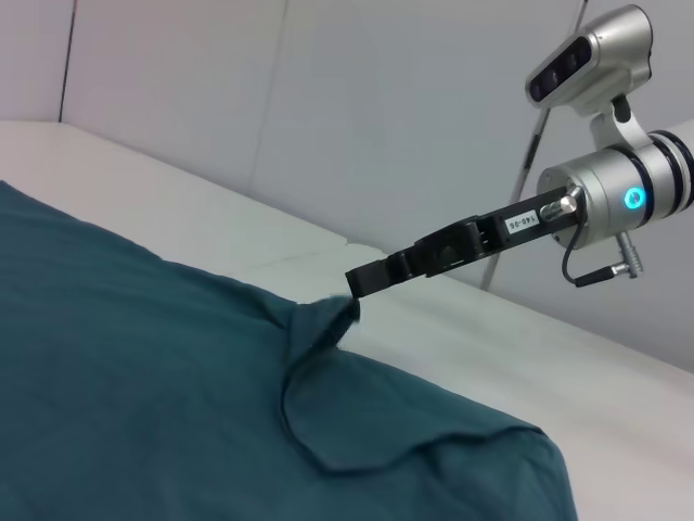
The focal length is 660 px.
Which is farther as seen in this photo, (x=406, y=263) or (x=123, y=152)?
(x=123, y=152)

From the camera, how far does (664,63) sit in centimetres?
69.6

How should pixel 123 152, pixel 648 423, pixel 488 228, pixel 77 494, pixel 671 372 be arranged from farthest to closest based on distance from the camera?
pixel 123 152 > pixel 671 372 > pixel 648 423 > pixel 488 228 > pixel 77 494

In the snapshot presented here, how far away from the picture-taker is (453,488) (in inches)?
15.85

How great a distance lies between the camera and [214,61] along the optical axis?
3.242 ft

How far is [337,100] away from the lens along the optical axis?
2.960 ft

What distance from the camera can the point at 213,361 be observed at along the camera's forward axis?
473 mm

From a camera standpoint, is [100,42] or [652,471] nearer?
[652,471]

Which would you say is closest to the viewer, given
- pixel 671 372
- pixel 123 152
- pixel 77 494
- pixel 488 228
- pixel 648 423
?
pixel 77 494

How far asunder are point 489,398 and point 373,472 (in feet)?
0.588

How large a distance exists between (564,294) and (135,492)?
60.6 cm

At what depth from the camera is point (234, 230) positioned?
0.811 meters

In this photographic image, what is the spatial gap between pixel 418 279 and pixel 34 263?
0.440 meters

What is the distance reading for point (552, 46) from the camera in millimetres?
750

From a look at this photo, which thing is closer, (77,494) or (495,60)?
(77,494)

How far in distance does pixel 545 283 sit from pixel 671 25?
0.310 m

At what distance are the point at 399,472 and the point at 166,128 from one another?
2.612 ft

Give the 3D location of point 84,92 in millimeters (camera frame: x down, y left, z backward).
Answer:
(-286, 424, -1105)

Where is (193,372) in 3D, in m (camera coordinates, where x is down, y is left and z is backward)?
(0.074, 0.100, -0.454)

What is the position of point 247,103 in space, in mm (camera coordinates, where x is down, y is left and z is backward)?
(-238, 136, -976)

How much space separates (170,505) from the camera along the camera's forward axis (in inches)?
12.91

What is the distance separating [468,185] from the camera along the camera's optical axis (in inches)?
32.75

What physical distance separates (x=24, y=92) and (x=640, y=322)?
95.4 centimetres
